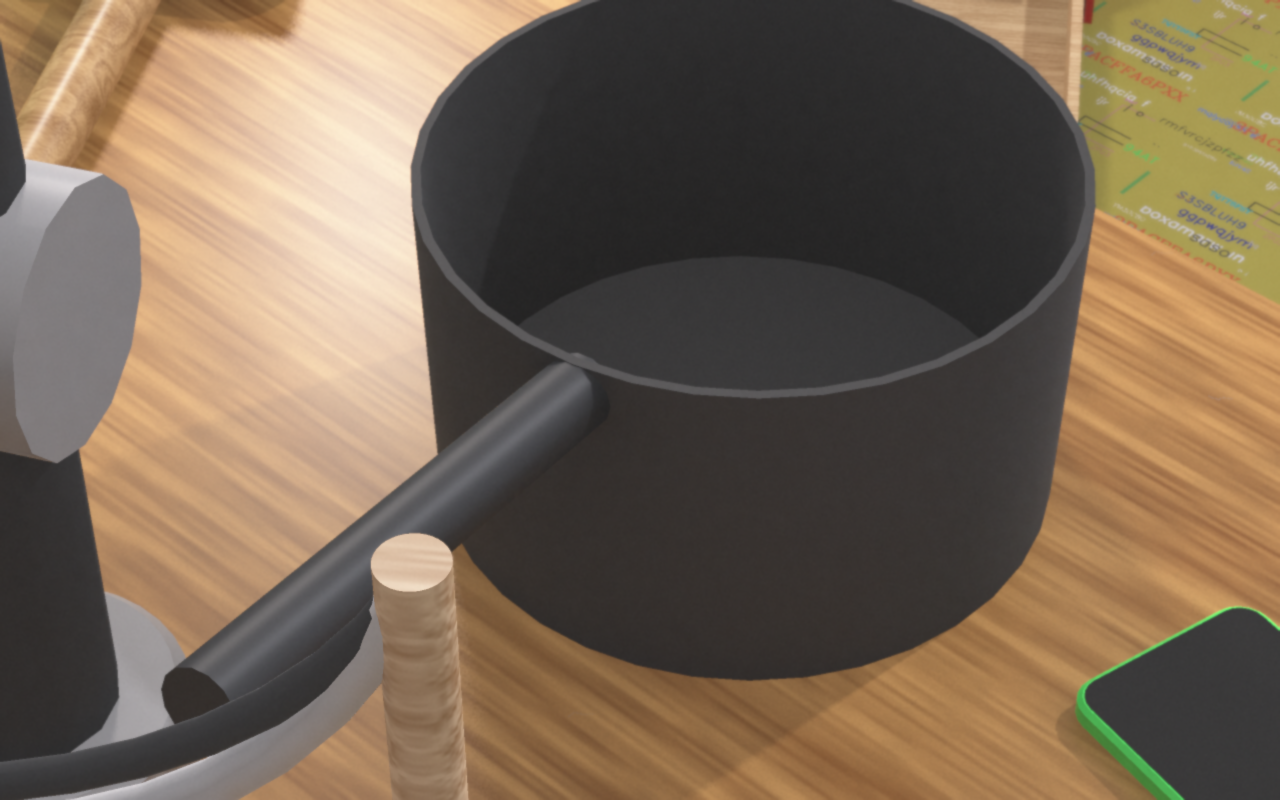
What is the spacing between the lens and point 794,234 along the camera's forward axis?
3.336 feet

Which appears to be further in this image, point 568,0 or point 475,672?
point 568,0

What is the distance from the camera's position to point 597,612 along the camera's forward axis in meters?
0.883

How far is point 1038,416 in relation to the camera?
0.875 metres

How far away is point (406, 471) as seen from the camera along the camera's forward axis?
0.953 metres

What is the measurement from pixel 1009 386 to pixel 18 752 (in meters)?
0.290

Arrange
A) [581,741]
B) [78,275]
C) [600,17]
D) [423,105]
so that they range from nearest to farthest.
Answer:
[78,275] < [581,741] < [600,17] < [423,105]

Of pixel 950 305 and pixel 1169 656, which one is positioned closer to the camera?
pixel 1169 656

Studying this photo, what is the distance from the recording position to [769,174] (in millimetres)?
1002

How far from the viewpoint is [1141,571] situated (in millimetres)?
920

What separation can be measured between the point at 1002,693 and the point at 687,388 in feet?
0.486

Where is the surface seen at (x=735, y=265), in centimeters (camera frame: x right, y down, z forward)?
(3.2, -4.6, 102.2)

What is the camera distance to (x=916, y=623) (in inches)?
34.99

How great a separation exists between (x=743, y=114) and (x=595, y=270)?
0.074 m

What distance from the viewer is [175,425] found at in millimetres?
970

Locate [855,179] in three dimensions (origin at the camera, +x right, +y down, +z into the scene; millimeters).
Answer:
(71, -73, 994)

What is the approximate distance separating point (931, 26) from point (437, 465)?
25.8 cm
